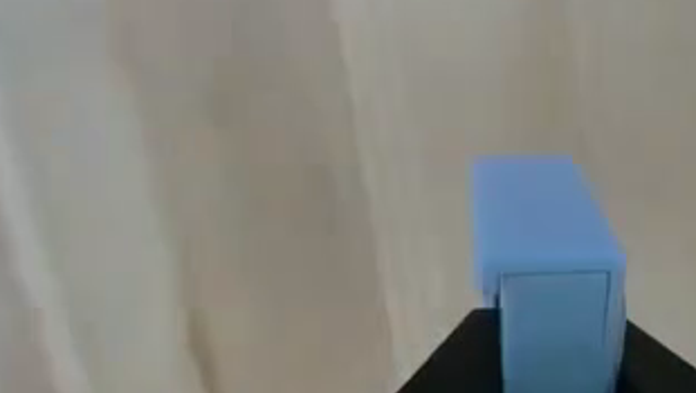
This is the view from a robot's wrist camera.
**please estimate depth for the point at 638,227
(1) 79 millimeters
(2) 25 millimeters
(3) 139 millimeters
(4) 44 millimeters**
(3) 139 millimeters

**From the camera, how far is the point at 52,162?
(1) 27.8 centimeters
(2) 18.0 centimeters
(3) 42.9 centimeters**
(2) 18.0 centimeters

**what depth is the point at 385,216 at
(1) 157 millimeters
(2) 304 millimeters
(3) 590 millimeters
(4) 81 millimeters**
(1) 157 millimeters

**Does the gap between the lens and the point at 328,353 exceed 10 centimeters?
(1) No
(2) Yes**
(2) Yes

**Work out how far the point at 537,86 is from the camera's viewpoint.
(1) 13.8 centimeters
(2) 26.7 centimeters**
(1) 13.8 centimeters

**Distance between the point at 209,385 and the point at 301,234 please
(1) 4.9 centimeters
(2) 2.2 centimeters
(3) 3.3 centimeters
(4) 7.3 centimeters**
(1) 4.9 centimeters

